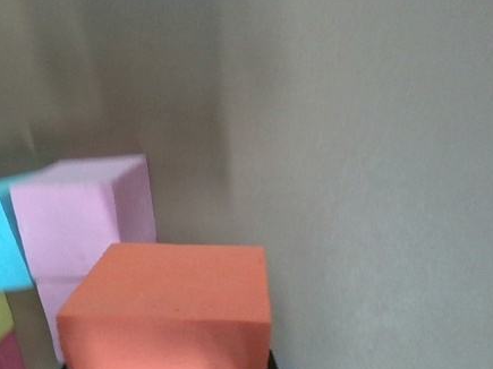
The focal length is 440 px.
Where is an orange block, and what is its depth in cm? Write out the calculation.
Position in the image: (166, 325)
Edge pixels: (64, 359), (265, 366)
Span in pixels = √((265 - 64)² + (366 - 359)²) = 201 px
Actual span ≈ 6.0 cm
Distance = focal length · actual span / span in pixels = 440 · 6.0 / 201 = 13.1 cm
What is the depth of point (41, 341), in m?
0.362
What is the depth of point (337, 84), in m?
0.251
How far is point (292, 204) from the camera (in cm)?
28.0
